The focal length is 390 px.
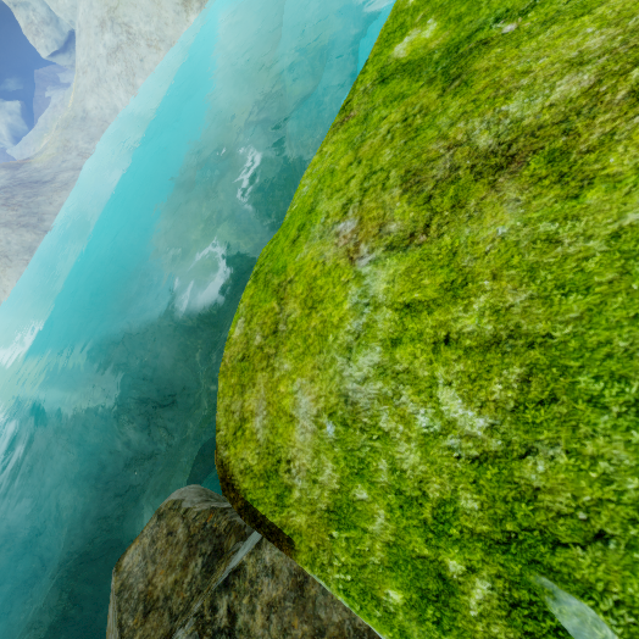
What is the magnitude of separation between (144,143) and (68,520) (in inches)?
1099

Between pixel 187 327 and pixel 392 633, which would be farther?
pixel 187 327

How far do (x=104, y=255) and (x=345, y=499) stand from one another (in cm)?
2889

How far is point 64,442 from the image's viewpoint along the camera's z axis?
2231cm

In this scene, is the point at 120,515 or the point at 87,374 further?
the point at 87,374

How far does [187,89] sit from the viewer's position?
103ft

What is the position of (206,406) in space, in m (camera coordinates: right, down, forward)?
(-5.18, 4.00, 17.80)

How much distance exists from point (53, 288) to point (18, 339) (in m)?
4.23

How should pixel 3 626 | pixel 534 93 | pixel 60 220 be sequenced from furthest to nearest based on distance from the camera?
pixel 60 220 > pixel 3 626 > pixel 534 93

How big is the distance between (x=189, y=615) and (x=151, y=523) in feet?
5.46

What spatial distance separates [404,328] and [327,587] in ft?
2.91

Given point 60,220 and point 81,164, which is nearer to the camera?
point 60,220

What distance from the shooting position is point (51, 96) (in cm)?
5207

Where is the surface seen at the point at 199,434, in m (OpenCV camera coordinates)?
(-5.21, 4.99, 16.78)

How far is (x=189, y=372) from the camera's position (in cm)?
2215

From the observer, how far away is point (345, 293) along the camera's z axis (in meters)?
1.32

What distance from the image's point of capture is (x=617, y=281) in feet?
2.70

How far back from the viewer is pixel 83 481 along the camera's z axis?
71.6 ft

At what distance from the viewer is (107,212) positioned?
26.8 meters

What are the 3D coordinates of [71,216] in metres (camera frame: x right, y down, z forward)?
(-18.36, -7.61, 28.65)

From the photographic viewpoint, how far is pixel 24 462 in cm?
2411

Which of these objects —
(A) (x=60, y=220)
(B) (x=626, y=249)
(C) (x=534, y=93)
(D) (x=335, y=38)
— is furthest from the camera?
(A) (x=60, y=220)

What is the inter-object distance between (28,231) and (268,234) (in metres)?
18.6
